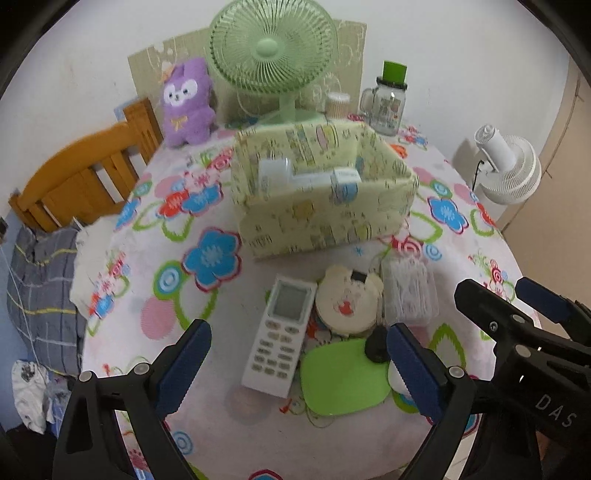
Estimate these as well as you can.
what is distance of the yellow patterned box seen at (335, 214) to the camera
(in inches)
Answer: 8.8 inches
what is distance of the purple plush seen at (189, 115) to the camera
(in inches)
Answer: 15.3 inches
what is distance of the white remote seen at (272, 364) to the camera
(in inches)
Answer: 7.5 inches
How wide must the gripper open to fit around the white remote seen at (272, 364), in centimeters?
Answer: 4.4 centimeters
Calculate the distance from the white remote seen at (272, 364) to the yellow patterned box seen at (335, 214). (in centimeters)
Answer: 15.7 centimeters
